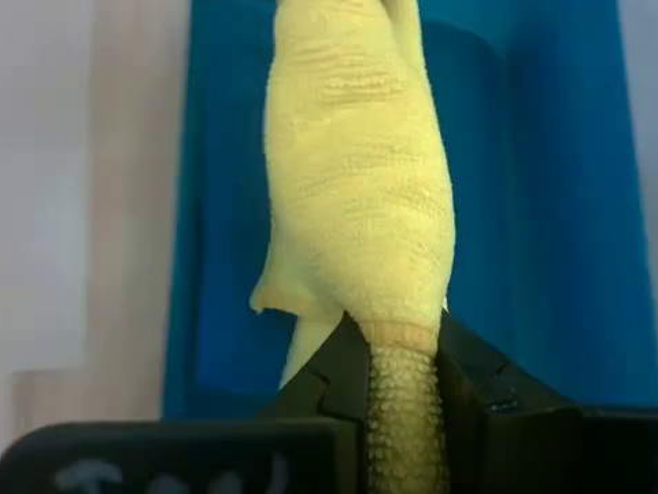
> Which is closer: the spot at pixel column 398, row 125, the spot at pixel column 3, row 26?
the spot at pixel column 398, row 125
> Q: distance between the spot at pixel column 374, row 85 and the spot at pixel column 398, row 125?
1.2 cm
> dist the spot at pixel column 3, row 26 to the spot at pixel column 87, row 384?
13.7 cm
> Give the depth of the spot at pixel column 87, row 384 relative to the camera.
16.2 cm
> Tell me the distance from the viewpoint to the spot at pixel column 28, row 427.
15.4 cm
